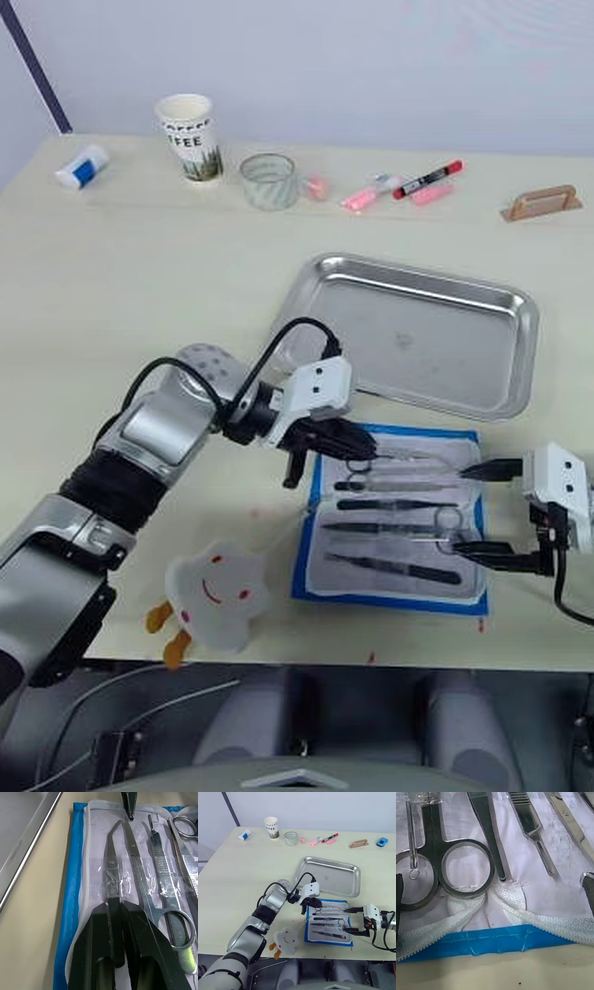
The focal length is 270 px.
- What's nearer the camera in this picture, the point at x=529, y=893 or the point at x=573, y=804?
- The point at x=529, y=893 is closest.
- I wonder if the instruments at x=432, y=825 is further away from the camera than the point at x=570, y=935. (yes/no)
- Yes.
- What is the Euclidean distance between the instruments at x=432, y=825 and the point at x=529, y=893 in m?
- Just about 0.052 m.
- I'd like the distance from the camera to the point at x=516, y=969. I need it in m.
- 0.092 m from the camera.
